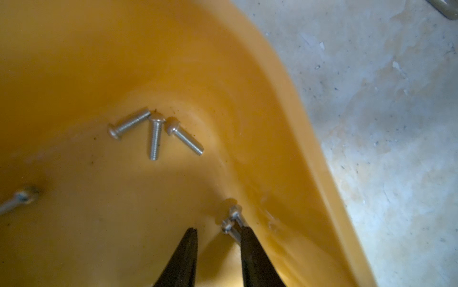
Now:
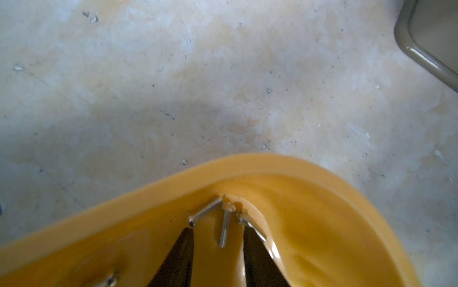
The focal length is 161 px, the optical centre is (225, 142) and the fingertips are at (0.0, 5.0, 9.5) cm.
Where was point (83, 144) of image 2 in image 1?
out of view
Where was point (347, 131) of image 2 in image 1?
[299, 40]
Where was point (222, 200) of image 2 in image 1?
[151, 114]
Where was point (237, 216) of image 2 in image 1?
[167, 128]
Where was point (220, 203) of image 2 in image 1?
[146, 116]
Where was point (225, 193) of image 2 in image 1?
[157, 108]
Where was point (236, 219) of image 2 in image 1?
[167, 132]
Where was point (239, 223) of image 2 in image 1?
[171, 135]
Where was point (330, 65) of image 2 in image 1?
out of view
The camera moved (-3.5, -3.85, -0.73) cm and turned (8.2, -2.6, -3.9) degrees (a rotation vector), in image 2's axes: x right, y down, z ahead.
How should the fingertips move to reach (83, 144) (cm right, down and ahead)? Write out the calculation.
In image 1: out of view, so can't triangulate
Depth ≈ 10.0 cm
Right of the camera = (x - centre x) · depth / focal length = (83 - 225) · 10.0 / 161 = -8.8 cm
Down from the camera = (y - centre y) · depth / focal length = (144 - 142) · 10.0 / 161 = 0.1 cm
From the fingertips = (right, down, depth) - fingertips = (-8.8, 0.1, 10.0) - (0.0, 5.0, 9.5) = (-8.8, -4.9, 0.5) cm
Would the fingertips close on that exact spot? no
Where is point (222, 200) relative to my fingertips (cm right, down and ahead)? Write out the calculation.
In image 1: (151, 114)
Lens distortion: small, but non-square pixels can throw off triangulation
Depth ≈ 10.0 cm
Right of the camera ≈ -0.1 cm
Down from the camera ≈ 3.4 cm
From the fingertips = (right, down, depth) - fingertips = (-0.1, 3.4, 10.0) - (0.0, 5.0, 9.5) = (-0.1, -1.6, 0.5) cm
Would the fingertips close on that exact spot? maybe
